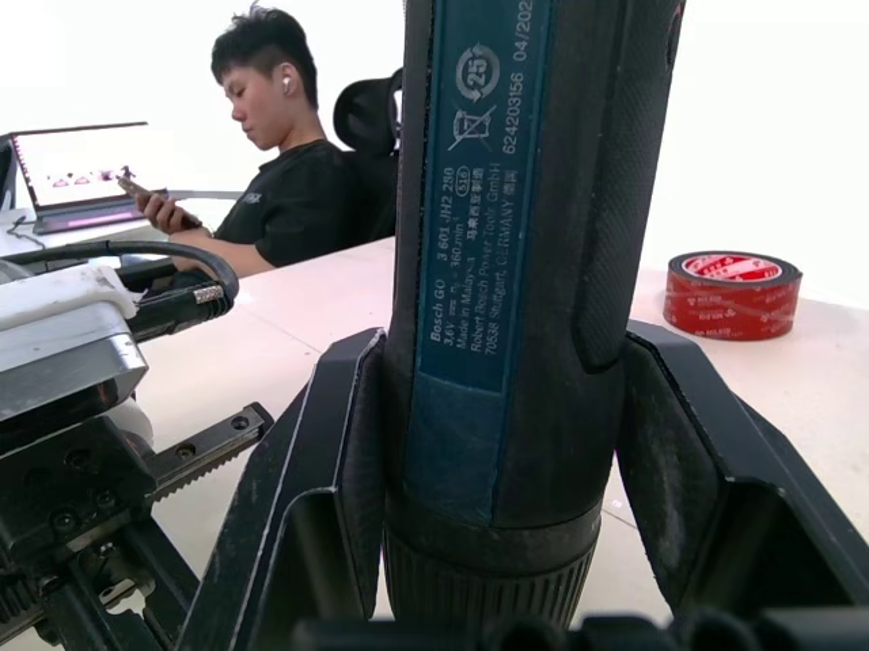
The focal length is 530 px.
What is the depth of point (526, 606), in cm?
8.2
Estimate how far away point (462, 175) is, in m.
0.064
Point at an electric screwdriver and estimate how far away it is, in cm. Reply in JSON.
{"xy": [535, 98], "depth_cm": 5.9}
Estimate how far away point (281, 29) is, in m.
0.951
